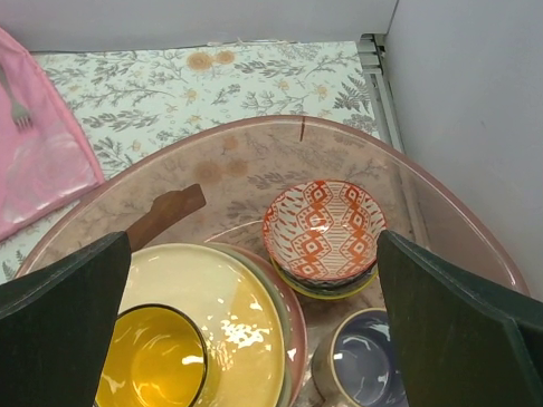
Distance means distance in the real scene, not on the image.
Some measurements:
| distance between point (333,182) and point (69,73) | 17.8 inches |
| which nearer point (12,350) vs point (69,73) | Point (12,350) |
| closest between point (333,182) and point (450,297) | Point (450,297) |
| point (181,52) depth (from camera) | 26.6 inches |
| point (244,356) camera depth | 15.7 inches |
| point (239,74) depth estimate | 26.0 inches |
